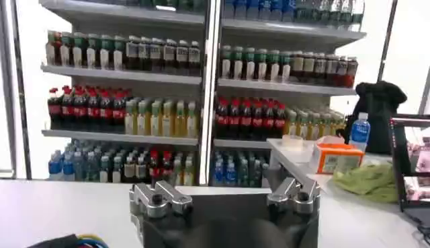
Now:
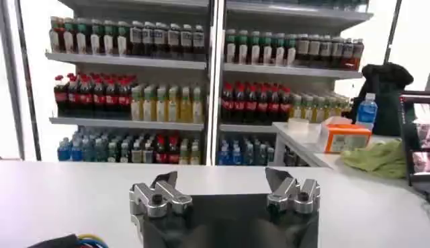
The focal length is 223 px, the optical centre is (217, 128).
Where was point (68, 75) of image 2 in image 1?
[63, 88]
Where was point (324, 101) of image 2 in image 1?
[319, 117]
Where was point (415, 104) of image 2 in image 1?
[406, 127]
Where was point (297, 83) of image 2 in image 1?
[292, 99]
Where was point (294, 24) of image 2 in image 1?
[289, 41]
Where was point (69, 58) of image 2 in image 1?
[65, 71]
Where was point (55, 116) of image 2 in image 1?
[48, 128]
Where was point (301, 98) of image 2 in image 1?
[296, 114]
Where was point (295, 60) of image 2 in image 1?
[290, 77]
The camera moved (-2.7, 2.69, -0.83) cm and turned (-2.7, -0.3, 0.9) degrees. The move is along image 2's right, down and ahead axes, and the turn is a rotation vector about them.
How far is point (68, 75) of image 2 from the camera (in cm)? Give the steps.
In image 1: (63, 88)
Lens distortion: small
Corrected for the turn = (63, 88) rotated by (2.7, 0.3, -0.9) degrees = (63, 80)
Shift in x = 63 - 68 = -5 px, too small to triangulate
Estimated depth: about 134.7 cm
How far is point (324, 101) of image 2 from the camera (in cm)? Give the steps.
In image 1: (319, 117)
Lens distortion: small
Corrected for the turn = (319, 117) rotated by (2.7, 0.3, -0.9) degrees = (321, 105)
Shift in y = 105 - 101 = 4 px, too small to triangulate
Estimated depth: about 138.3 cm
